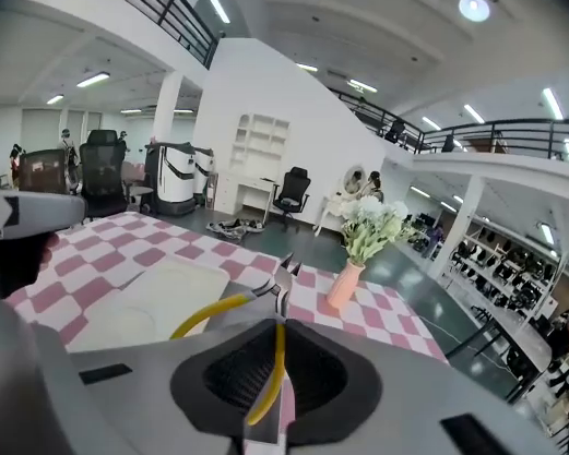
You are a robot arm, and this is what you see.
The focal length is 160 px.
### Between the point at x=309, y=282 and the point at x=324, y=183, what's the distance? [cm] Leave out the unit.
308.0

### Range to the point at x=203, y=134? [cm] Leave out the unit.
302.7

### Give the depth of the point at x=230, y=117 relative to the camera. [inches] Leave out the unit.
113.4

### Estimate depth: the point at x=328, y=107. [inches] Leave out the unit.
108.3

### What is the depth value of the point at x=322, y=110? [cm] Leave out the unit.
277.8

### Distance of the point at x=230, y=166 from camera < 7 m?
Yes

